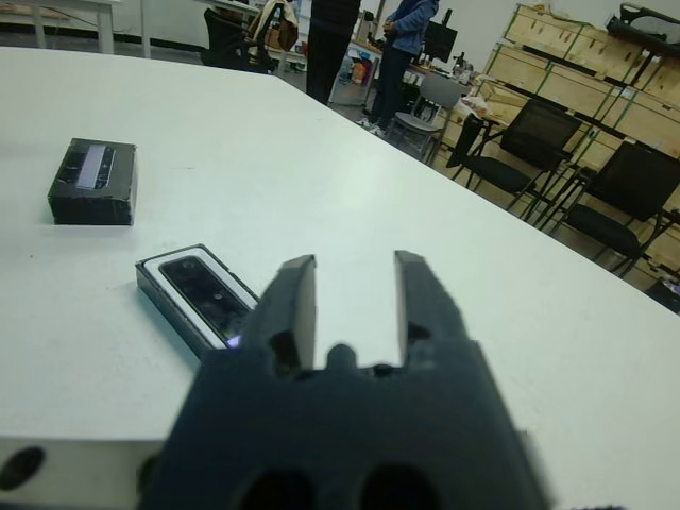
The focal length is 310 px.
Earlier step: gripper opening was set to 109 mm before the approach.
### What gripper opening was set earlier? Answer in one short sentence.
The gripper opening was set to 109 mm.

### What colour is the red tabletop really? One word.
White

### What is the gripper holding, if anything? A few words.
Nothing, its jaws are empty.

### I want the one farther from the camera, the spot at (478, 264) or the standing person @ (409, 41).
The standing person @ (409, 41) lies farther out.

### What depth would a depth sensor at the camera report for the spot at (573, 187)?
That's 2.21 meters.

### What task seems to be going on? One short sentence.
The gripper seems to be about to pick up or move one of the small boxes on the table.

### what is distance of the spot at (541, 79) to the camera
I'd estimate 2.56 meters.

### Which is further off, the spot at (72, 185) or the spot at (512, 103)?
the spot at (512, 103)

